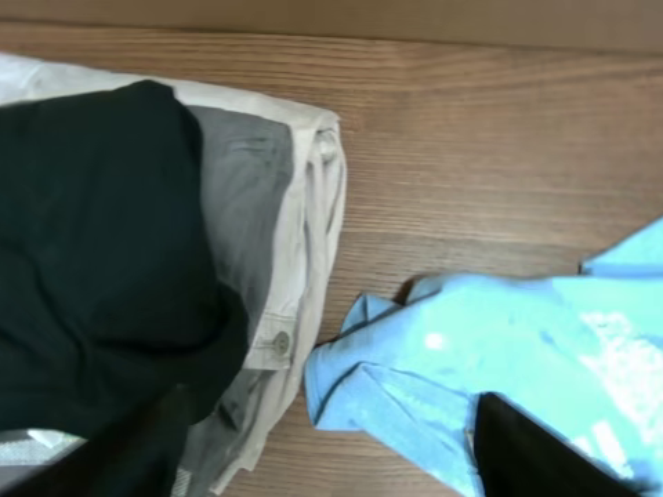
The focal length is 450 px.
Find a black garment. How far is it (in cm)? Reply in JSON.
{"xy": [69, 312], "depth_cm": 25.8}
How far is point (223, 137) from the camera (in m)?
0.278
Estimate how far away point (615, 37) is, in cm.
34.5
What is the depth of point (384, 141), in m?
0.369
